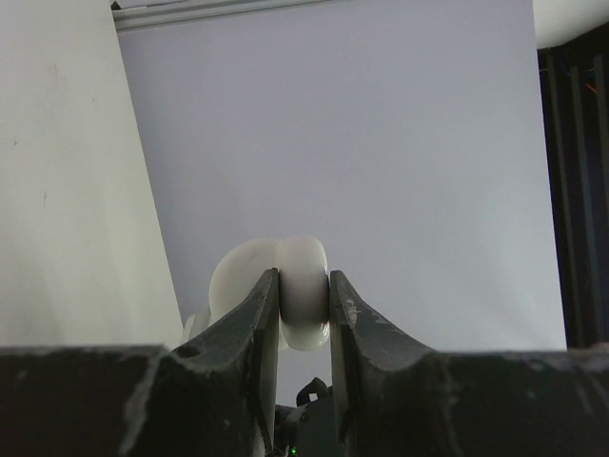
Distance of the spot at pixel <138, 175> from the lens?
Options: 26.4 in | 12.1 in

26.4 in

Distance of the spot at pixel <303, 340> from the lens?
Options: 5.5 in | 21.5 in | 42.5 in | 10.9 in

5.5 in

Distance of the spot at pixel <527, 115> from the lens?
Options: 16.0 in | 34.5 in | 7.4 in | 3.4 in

34.5 in

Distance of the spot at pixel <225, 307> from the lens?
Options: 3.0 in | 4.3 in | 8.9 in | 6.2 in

6.2 in

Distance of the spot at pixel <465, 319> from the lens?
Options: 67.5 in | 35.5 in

35.5 in

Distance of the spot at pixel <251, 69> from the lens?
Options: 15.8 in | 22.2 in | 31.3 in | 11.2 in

31.3 in

